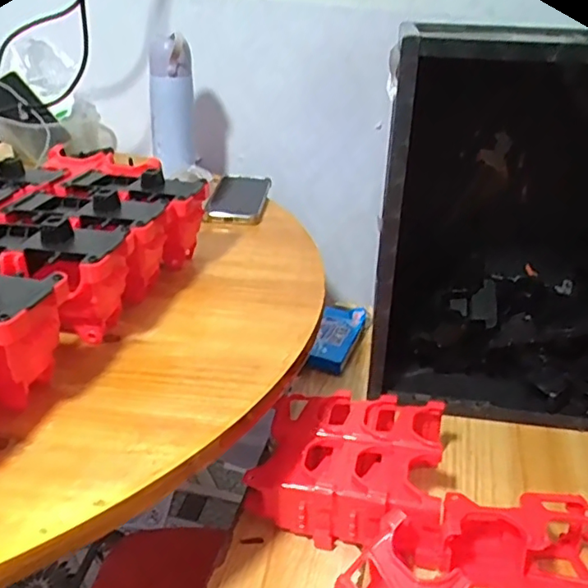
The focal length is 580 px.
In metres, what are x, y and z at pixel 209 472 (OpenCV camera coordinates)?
(-0.190, 0.399, 1.302)

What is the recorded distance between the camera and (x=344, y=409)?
62.2 centimetres

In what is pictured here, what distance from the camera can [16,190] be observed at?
59.7 centimetres

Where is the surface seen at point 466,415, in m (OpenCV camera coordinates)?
(0.211, 0.149, 0.715)

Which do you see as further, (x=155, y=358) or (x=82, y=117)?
(x=82, y=117)

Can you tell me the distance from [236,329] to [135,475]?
0.199 m

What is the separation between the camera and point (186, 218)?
610 mm

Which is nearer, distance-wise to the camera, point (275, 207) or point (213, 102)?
point (275, 207)

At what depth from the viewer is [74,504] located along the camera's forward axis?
0.357m

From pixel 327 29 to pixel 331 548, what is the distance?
2.462 ft

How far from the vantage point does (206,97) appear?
101.2 centimetres

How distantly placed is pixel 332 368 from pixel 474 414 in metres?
0.189

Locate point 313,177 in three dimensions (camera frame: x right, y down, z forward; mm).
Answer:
(34, -206, 1034)

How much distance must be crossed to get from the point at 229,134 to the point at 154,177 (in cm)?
41.3

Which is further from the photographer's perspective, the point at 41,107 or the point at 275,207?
the point at 41,107

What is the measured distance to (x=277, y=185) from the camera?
3.427 ft

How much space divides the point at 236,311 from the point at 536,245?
1.910 feet

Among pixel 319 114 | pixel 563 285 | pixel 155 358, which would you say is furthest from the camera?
pixel 319 114

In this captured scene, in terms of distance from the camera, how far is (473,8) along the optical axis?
740 mm

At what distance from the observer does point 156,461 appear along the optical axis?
1.289ft

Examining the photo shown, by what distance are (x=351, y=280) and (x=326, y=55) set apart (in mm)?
385

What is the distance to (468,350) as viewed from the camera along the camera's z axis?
2.478 ft

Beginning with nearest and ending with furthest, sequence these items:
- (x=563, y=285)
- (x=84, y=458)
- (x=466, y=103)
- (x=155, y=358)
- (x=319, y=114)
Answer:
(x=84, y=458), (x=155, y=358), (x=466, y=103), (x=563, y=285), (x=319, y=114)
